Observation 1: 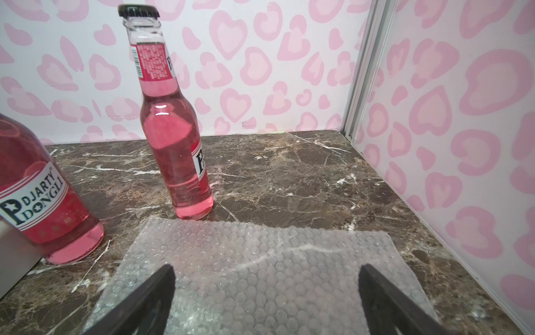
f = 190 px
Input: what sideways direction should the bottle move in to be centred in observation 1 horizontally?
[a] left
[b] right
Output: [b]
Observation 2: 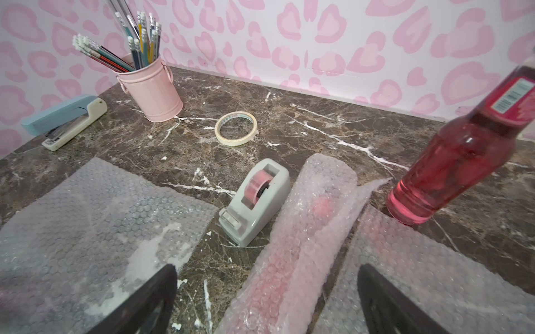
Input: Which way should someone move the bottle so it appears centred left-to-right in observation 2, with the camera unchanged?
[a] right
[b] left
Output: [b]
